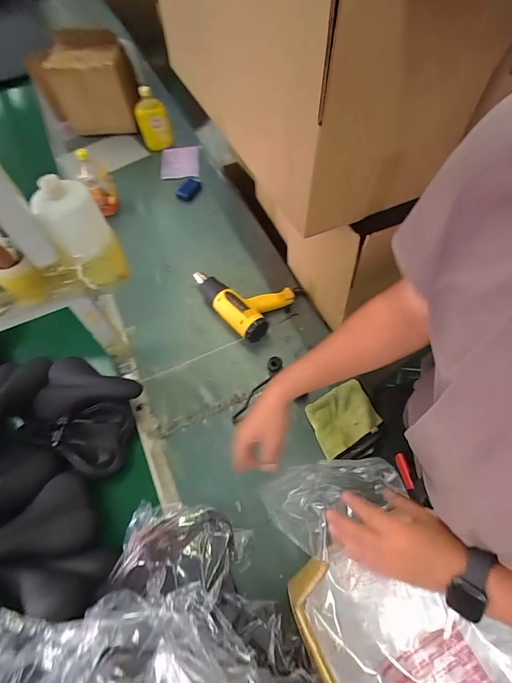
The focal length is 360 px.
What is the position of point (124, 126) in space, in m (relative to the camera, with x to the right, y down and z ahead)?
(-0.594, -0.972, 1.618)

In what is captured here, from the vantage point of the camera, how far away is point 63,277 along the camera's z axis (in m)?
0.63

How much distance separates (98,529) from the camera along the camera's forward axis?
732mm

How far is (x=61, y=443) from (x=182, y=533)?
32.4cm

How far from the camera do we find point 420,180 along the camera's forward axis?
0.65 m

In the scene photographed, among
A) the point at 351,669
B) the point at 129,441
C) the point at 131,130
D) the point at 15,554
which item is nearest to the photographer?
the point at 351,669

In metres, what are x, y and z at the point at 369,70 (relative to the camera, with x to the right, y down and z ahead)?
(0.142, -0.338, 0.446)

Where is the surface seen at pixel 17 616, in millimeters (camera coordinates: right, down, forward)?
(-322, 370, 483)

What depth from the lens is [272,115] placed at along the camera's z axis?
46.6 cm

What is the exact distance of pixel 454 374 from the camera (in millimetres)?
319

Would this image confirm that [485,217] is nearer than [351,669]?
Yes

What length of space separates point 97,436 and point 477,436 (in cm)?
72.9

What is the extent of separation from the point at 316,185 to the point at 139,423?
0.65 meters

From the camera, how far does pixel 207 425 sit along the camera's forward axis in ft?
2.72

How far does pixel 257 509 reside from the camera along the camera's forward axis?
0.75 m

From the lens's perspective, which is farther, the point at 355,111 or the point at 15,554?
the point at 15,554

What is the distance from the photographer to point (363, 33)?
40.4 centimetres

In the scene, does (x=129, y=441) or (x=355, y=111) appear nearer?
(x=355, y=111)

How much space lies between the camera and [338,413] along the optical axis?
0.81 m

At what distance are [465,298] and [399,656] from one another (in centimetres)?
60.9

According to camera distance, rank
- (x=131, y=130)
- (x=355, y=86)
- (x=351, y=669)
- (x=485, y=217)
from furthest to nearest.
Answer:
(x=131, y=130)
(x=351, y=669)
(x=355, y=86)
(x=485, y=217)

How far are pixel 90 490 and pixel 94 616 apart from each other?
25.0cm

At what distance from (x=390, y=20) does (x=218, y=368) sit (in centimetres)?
71.8
